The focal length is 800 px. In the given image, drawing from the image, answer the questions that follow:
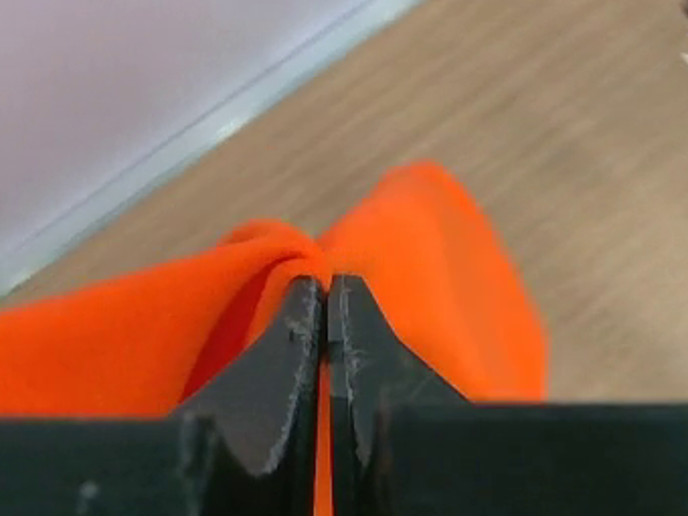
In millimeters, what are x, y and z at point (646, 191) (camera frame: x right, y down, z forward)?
(215, -48, 562)

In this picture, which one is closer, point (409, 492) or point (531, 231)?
point (409, 492)

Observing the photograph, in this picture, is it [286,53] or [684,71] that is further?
[286,53]

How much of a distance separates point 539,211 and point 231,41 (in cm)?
26.3

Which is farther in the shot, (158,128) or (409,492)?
(158,128)

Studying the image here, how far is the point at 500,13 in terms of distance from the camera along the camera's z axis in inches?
24.62

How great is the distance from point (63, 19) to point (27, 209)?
17.9cm

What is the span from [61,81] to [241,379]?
1.595 ft

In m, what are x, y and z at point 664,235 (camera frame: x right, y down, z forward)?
(0.223, -0.016, 0.550)

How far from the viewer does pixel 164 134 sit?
63.2cm

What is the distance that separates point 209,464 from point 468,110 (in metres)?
0.593

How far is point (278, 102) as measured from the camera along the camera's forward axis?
0.635m

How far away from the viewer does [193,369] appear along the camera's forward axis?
0.187 metres

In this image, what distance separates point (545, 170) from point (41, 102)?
1.174 feet

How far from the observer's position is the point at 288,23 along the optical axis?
0.619 meters

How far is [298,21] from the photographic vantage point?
0.623 meters

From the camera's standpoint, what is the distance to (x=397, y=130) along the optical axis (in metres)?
0.609

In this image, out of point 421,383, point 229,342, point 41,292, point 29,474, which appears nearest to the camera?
point 29,474

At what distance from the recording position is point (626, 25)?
60.3 centimetres

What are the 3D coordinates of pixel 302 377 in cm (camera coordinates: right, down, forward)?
(-0.5, 1.4, 9.4)

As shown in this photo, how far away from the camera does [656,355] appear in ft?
1.731

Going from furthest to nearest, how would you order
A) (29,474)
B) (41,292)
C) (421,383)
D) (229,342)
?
(41,292), (229,342), (421,383), (29,474)

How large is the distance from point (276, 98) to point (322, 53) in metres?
0.054
